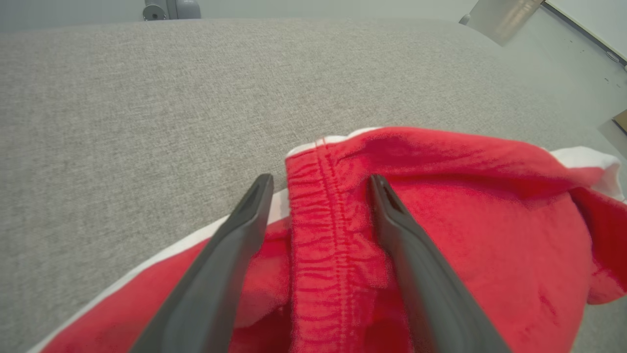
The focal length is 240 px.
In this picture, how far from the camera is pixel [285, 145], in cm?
About 14.0 cm from the camera.
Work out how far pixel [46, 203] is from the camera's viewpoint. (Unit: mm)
It's roughly 92 mm from the lens.
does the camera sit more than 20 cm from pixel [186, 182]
No
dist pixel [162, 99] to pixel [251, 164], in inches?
2.6 in or so.
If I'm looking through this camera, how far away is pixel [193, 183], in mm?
Looks like 113 mm.
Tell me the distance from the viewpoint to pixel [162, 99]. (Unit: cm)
Depth: 13.7 cm.
